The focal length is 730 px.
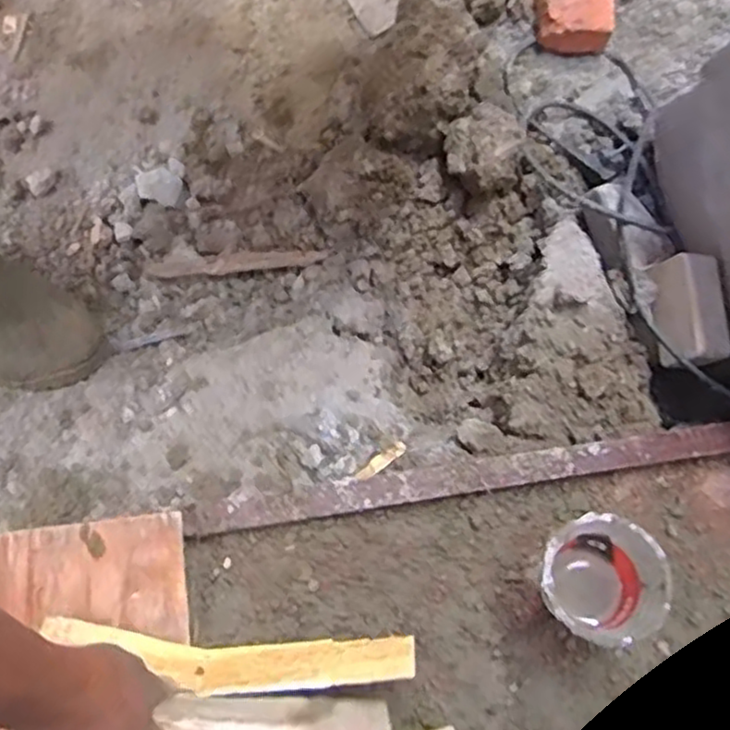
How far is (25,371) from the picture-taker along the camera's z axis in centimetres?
72.7

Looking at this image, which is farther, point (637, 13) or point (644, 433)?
point (637, 13)

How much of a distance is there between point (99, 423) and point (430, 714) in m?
0.400

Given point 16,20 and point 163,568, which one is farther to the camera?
point 16,20

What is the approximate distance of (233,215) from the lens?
0.834 meters

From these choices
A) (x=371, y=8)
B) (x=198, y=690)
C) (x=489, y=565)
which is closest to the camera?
(x=198, y=690)

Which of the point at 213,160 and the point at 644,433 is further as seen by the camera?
the point at 213,160

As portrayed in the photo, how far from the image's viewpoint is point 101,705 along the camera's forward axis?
1.436ft

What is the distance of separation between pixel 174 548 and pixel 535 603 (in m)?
0.314

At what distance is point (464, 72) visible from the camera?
77.8 centimetres

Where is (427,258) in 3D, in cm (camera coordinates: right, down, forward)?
(7.1, -12.1, 82.3)

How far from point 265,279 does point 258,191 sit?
0.107 m

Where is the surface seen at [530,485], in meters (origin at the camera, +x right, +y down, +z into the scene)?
(0.151, 0.110, 0.663)

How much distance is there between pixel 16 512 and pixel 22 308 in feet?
0.666

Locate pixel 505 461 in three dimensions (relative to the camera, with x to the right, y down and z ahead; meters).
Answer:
(0.126, 0.087, 0.651)

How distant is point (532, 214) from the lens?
0.795 metres

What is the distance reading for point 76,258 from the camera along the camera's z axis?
818 mm

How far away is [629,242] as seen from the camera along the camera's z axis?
0.768m

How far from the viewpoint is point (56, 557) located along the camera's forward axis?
0.602 meters

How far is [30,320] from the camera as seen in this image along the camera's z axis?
726 millimetres

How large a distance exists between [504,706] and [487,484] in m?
0.183

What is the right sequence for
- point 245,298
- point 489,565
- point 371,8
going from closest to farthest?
point 489,565
point 245,298
point 371,8

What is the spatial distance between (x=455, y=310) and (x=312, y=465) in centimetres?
24.8
